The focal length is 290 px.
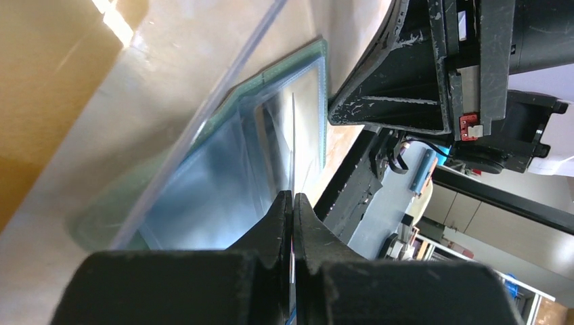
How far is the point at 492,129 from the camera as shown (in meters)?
0.306

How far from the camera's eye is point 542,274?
3.245 m

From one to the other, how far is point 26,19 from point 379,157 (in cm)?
33.1

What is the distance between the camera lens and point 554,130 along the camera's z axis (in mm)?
285

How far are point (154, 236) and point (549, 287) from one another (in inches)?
171.70

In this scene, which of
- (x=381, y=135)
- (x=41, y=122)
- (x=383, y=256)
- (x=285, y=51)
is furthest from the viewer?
(x=383, y=256)

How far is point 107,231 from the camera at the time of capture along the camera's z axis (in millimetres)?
108

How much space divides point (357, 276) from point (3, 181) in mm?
97

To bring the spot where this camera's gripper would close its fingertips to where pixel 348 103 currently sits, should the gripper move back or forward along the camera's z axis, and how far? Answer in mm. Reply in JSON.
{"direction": "forward", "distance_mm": 46}

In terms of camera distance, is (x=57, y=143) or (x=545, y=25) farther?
(x=545, y=25)

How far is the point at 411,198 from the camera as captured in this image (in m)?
0.764

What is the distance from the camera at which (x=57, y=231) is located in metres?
0.094

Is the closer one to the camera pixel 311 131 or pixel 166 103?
pixel 166 103

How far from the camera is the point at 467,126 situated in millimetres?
153

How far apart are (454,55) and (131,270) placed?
0.149m

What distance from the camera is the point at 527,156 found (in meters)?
0.287

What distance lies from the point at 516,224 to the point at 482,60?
4.495 metres

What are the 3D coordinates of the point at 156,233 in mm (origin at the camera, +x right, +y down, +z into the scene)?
(-59, 31, 127)

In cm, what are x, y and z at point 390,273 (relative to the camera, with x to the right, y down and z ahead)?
(1.1, 1.2, 3.2)

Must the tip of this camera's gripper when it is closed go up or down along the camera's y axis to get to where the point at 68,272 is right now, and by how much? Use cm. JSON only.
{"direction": "down", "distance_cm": 1.9}

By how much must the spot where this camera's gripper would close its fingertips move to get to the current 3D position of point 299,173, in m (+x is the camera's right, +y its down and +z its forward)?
(0.006, -0.011, 0.068)

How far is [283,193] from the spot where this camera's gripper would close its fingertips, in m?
0.012

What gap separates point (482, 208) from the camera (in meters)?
3.839

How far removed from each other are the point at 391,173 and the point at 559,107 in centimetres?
22.6

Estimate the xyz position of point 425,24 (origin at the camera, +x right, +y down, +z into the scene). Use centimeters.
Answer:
(6.1, -6.4, 13.3)

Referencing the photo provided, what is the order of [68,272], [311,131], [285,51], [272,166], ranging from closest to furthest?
[68,272], [285,51], [272,166], [311,131]

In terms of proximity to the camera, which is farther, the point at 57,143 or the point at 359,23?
the point at 359,23
